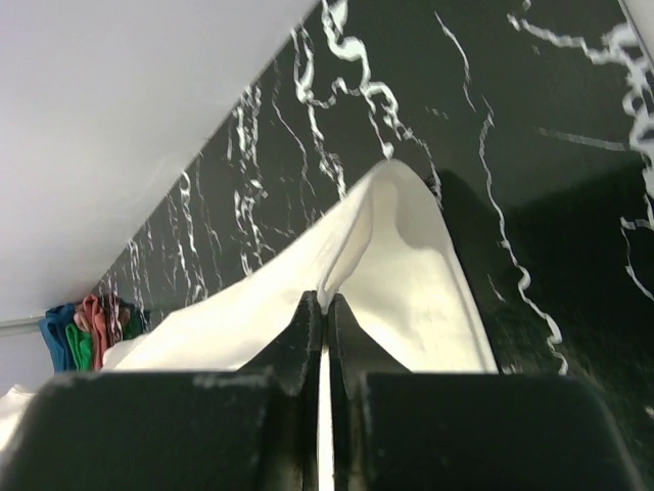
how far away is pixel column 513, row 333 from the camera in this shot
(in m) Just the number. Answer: 0.168
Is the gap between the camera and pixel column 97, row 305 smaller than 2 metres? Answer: yes
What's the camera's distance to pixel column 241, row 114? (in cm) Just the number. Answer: 33.5
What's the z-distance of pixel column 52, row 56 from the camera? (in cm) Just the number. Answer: 24.9
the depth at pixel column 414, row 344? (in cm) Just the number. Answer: 20.0
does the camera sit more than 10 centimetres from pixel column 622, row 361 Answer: yes
